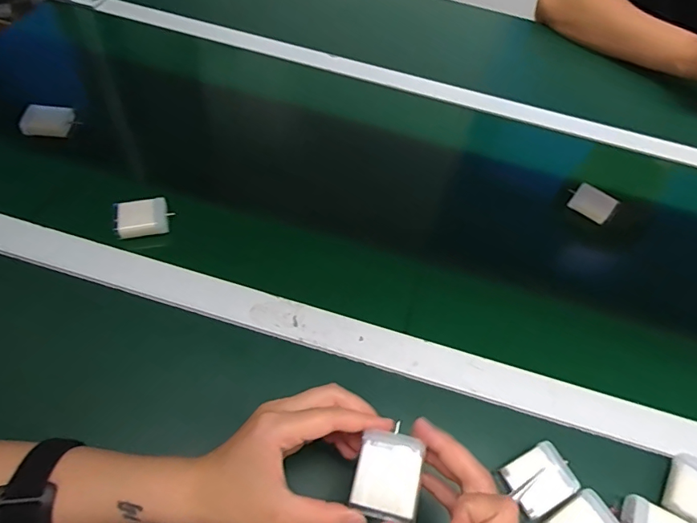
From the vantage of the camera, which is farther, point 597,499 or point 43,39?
point 43,39

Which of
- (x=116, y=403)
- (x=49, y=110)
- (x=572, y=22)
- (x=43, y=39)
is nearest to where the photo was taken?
(x=116, y=403)

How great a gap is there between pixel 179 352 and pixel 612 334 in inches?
49.26

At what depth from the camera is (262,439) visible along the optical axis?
29.1cm

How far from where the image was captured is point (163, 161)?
165.1 cm

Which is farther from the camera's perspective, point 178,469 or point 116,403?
point 116,403

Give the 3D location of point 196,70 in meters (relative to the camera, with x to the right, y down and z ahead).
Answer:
(-0.507, -0.635, 1.528)

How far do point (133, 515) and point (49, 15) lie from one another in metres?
0.76

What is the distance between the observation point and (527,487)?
1.184ft

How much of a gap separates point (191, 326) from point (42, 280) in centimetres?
15.9

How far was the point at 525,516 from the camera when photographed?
0.36 metres

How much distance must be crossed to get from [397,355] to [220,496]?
0.20 meters

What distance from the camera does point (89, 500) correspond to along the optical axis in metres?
0.29

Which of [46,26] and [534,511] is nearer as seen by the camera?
[534,511]

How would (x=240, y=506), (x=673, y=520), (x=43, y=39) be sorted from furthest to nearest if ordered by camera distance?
1. (x=43, y=39)
2. (x=673, y=520)
3. (x=240, y=506)

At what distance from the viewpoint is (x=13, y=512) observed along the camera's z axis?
0.28 metres

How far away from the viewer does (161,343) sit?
0.45 meters

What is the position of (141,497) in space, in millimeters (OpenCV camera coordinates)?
(-132, 151, 293)

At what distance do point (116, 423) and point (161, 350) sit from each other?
8.5 centimetres

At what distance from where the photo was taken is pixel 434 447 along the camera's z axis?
11.44 inches

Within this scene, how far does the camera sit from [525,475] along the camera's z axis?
365 millimetres

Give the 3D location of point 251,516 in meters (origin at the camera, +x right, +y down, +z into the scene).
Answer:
(-0.061, 0.160, 0.287)

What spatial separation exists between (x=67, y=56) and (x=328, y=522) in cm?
85.9
